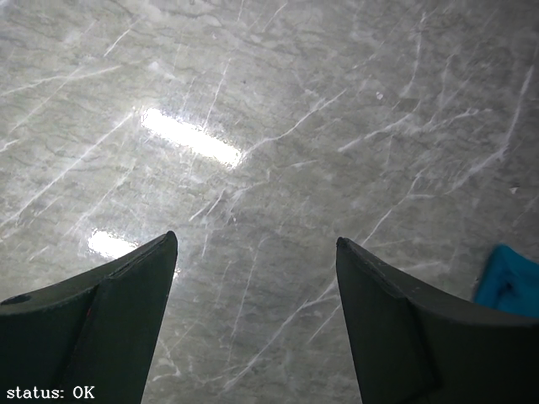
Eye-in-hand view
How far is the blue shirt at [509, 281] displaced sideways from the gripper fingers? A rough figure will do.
Around 10 inches to the right.
